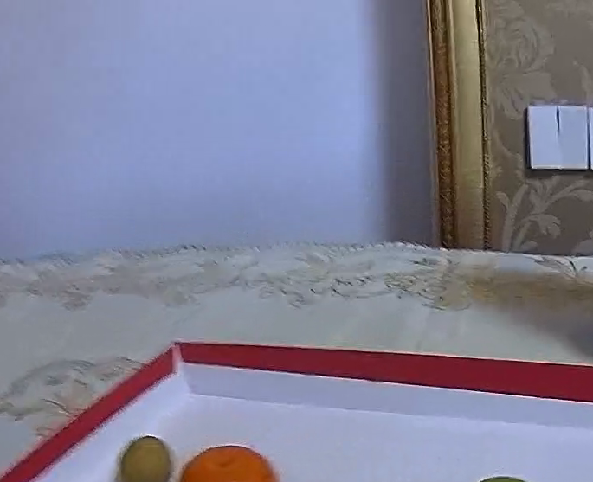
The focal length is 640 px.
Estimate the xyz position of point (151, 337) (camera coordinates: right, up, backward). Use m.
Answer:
(-0.114, -0.073, -0.496)

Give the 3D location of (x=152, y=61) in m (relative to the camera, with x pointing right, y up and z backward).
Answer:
(-0.234, 0.294, -1.007)

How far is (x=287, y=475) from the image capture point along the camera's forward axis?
292mm

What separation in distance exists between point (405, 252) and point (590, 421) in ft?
1.25

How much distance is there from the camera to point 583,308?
18.35 inches

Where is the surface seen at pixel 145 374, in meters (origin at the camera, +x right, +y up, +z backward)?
(-0.088, -0.074, -0.360)

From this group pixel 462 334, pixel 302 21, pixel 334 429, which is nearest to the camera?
pixel 334 429

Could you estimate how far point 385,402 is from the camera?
0.33 meters

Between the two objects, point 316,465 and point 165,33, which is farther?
point 165,33

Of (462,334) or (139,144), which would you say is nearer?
(462,334)

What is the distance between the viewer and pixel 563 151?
2.731 ft

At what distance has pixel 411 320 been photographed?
0.47 m

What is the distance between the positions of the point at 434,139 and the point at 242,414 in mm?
597

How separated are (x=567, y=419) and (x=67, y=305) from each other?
47.8cm

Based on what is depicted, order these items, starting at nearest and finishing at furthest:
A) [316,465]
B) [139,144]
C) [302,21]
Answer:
[316,465] → [302,21] → [139,144]

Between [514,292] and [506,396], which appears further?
[514,292]

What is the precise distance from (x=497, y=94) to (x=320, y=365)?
0.61 meters

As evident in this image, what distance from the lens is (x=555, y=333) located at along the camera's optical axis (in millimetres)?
424

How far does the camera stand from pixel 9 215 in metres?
1.10

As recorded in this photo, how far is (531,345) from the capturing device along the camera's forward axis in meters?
0.41

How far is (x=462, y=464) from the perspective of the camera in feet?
0.92

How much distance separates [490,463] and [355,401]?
88 millimetres

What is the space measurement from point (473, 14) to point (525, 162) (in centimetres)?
21.7
